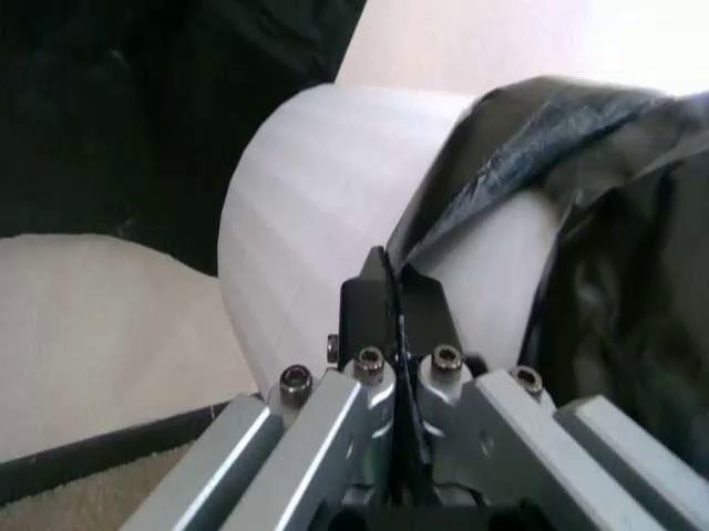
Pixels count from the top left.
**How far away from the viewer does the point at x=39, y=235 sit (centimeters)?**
about 32.0 cm

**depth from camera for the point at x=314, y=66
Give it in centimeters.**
about 33.8 cm

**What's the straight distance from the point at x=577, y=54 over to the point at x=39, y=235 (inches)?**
about 36.2 in

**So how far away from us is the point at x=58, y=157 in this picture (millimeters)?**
about 269 mm

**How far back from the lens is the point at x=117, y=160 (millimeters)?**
about 310 mm

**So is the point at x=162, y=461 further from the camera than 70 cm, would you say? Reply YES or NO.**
NO

